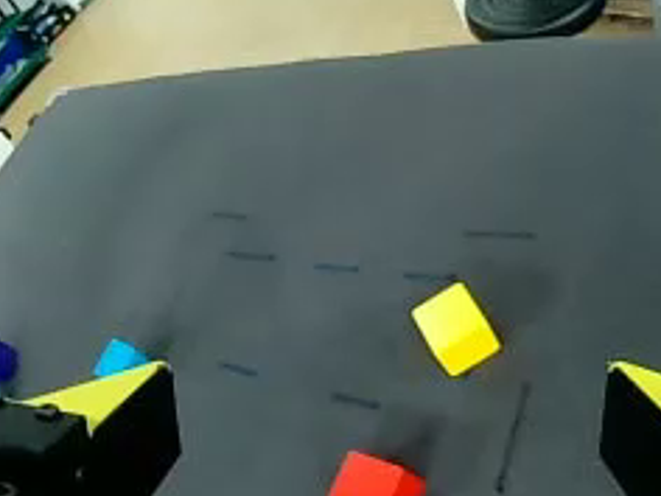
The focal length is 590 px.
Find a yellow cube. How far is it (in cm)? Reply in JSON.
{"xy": [457, 332], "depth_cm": 27.8}
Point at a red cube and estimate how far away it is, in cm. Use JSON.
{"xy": [376, 491], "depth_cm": 23.4}
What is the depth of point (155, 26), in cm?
299.4
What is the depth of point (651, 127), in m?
0.353
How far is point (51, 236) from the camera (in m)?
0.541
